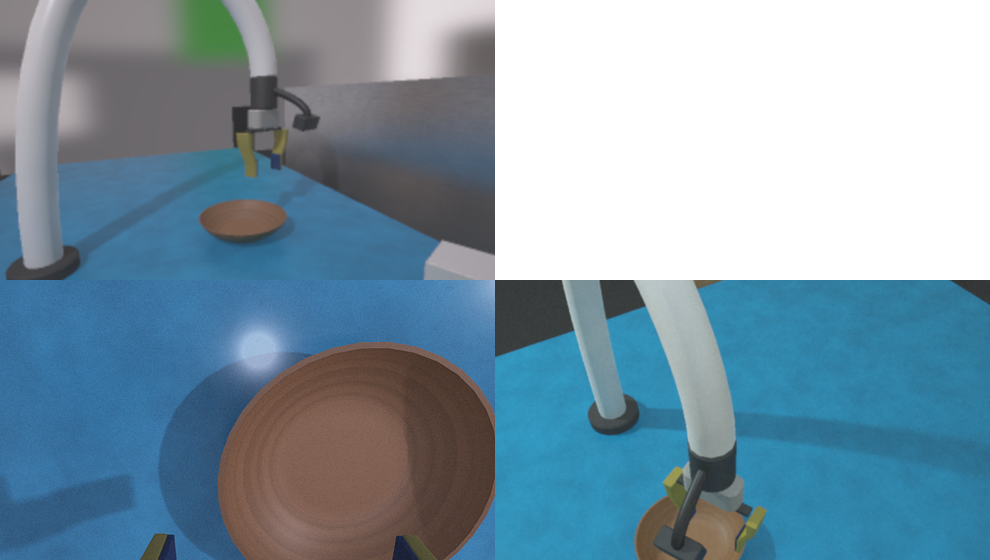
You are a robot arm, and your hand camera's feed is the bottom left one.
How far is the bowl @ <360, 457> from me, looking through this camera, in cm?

20.3 cm

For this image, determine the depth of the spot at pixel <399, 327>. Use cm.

18.3 cm

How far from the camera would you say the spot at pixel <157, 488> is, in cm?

21.0 cm

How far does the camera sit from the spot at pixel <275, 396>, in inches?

6.7 in

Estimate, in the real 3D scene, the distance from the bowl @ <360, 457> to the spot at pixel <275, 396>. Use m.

0.077 m

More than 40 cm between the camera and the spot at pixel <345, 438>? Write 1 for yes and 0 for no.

0

